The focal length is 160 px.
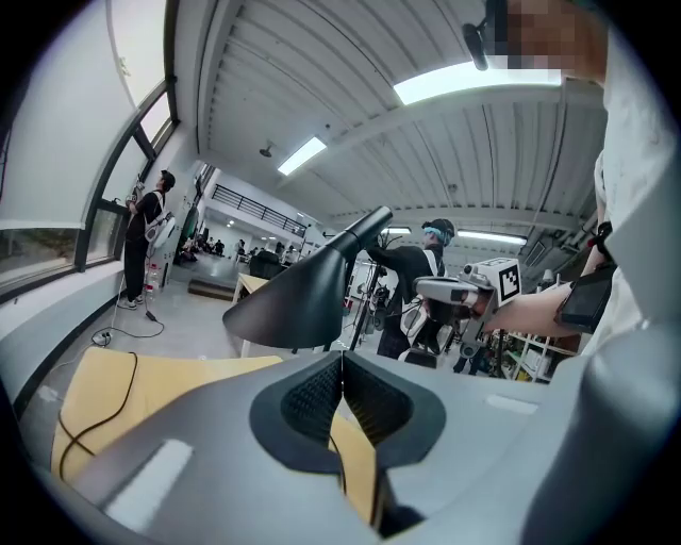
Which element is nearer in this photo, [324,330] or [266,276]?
[324,330]

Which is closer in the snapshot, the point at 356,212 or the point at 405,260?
the point at 405,260

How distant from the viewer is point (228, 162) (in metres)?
2.65

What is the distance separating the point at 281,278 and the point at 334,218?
4569 millimetres

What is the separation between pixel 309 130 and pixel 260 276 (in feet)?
7.26

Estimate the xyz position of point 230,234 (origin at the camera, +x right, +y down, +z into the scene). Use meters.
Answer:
(-4.017, -1.432, 5.156)

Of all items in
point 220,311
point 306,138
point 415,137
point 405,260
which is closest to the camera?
point 405,260

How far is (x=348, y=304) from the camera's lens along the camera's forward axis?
16.845 feet

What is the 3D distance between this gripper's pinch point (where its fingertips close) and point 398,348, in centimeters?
96.0

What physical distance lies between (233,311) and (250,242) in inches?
246.85

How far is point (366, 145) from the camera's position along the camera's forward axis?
179.8cm

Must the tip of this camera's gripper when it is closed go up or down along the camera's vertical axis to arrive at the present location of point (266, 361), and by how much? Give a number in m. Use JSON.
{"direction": "down", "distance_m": 0.259}

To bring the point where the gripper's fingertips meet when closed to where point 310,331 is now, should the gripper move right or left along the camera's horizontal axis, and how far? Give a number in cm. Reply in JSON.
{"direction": "left", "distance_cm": 3.7}

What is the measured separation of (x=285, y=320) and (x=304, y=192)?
4.16 metres

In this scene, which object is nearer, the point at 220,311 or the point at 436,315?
the point at 436,315

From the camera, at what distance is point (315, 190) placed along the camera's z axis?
3431 millimetres

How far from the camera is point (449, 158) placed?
1493mm

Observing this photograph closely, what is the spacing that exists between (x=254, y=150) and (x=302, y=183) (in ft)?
4.02

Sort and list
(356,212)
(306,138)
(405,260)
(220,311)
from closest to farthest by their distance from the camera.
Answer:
(405,260)
(306,138)
(220,311)
(356,212)

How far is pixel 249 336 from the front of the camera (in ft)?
0.43

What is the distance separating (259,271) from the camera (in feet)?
7.50

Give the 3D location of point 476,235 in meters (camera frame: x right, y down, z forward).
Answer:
(2.405, -0.670, 2.301)

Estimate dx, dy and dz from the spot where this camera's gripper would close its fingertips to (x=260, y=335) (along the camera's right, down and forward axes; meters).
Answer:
(-0.080, 0.003, 0.022)

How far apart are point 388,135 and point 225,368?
7.987ft

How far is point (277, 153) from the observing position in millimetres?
2343

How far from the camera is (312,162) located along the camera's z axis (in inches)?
86.33

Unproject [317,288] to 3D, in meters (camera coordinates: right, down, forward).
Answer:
(-0.025, 0.017, 0.178)
